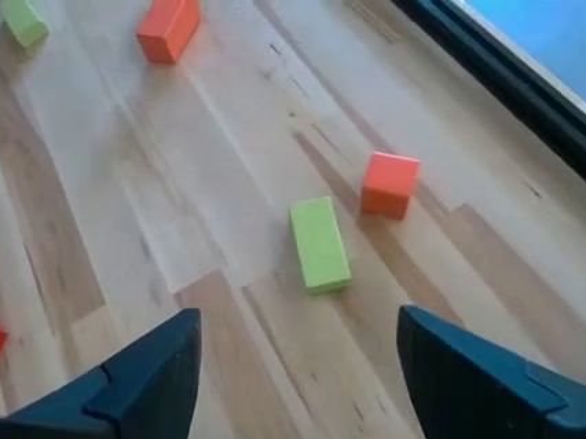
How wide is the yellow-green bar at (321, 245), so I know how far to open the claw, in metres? 0.029 metres
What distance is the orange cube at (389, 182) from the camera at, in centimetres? 28.3 centimetres
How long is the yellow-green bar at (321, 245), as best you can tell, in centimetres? 6.3 centimetres
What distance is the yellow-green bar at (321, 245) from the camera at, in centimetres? 29.1 centimetres
